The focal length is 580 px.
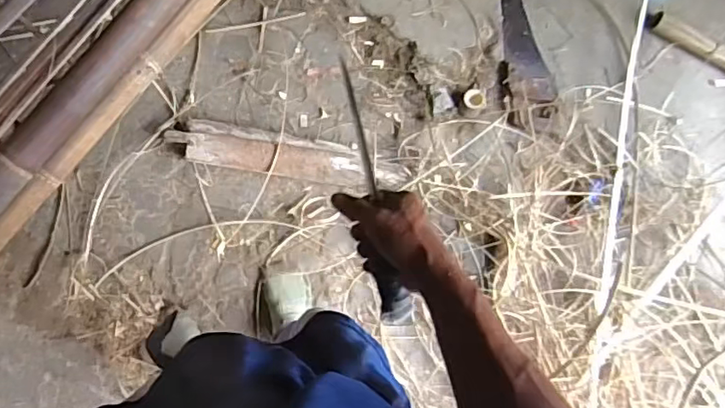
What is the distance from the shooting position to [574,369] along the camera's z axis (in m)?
1.256

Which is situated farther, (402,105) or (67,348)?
(402,105)

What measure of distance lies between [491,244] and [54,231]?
0.950 m

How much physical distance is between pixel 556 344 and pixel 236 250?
70.1 centimetres

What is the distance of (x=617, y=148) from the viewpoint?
132.8cm

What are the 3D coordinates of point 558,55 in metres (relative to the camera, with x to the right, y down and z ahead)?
(0.426, -0.329, 1.370)

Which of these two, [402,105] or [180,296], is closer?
[180,296]

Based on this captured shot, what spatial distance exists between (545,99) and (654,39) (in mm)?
279

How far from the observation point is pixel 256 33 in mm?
1266

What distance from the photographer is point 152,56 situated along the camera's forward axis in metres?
1.040

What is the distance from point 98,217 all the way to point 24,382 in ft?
1.275

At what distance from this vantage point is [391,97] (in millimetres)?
1330

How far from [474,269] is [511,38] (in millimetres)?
522

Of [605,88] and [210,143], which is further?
[605,88]

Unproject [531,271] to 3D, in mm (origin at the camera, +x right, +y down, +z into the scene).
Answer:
(351, 144, 1289)

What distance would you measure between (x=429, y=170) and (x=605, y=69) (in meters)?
0.463

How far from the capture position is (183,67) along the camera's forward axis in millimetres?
1237

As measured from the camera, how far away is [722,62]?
140.1 cm

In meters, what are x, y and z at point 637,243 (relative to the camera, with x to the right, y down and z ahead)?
(0.594, 0.089, 1.371)

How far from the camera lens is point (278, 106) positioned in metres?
1.270

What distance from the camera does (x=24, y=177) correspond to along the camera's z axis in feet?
2.901
